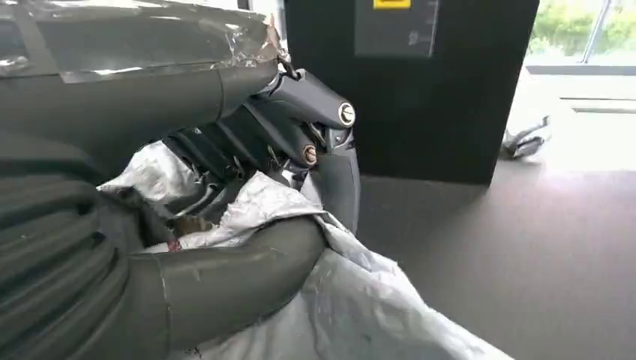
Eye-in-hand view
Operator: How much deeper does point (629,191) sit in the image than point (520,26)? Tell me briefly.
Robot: Around 4 cm deeper.
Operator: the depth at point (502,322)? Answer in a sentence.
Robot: It's roughly 13 cm from the lens.
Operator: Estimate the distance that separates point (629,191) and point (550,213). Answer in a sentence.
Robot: I get 6 cm.
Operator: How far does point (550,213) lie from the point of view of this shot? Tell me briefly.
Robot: Approximately 19 cm.
